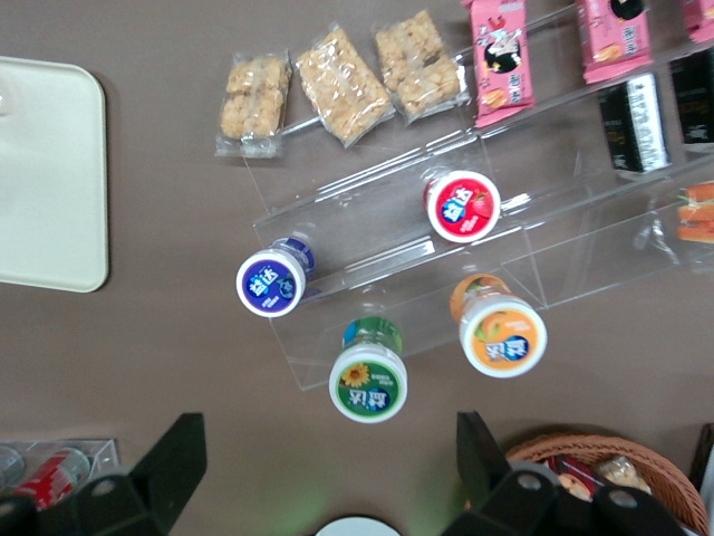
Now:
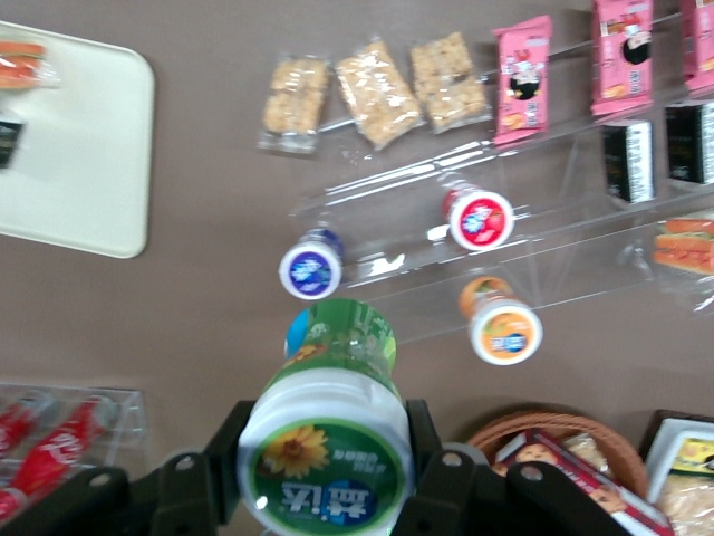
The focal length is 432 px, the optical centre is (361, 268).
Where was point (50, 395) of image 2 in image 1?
[16, 452]
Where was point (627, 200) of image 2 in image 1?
[638, 170]
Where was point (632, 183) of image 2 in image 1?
[641, 148]
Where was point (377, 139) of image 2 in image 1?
[345, 134]
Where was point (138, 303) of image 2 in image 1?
[105, 340]
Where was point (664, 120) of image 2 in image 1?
[670, 78]
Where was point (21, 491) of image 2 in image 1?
out of view
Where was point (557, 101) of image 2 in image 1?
[543, 75]
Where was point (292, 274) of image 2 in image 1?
[251, 288]
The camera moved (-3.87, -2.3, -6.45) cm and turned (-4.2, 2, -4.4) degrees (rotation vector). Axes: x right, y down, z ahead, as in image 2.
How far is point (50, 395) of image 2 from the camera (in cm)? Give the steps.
Same point in image 1: (16, 452)
Lens distortion: small
Corrected for the turn = (16, 452) rotated by (4.2, -2, 4.4) degrees = (-12, 393)
Disparity in x = -12 - 50 = -62 px
Pixels from centre = -12 - 361 = -373 px
Depth = (focal length * move right - pixels from centre * move ahead) / disparity = (432 * (-3.87) - (-373) * (-6.45)) / (-62) = (-1671.84 - 2405.85) / (-62) = -4077.69 / (-62) = 65.8 cm
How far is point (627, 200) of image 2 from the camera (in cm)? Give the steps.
Same point in image 1: (638, 170)
Lens distortion: small
Corrected for the turn = (638, 170) rotated by (4.2, -2, 4.4) degrees = (630, 160)
Disparity in y = 160 - 200 = -40 px
Pixels from centre = 160 - 268 = -108 px
Depth = (focal length * move down - pixels from centre * move ahead) / disparity = (432 * (-2.3) - (-108) * (-6.45)) / (-40) = (-993.6 - 696.6) / (-40) = -1690.2 / (-40) = 42.3 cm
